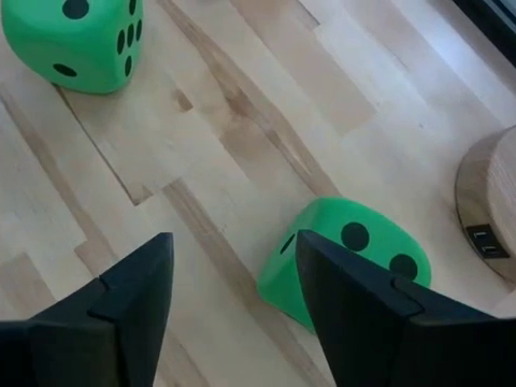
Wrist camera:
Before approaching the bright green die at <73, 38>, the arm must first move 9.8 cm left and 6.9 cm up.
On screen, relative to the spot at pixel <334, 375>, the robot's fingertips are higher.
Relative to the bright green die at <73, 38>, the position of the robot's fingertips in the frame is lower.
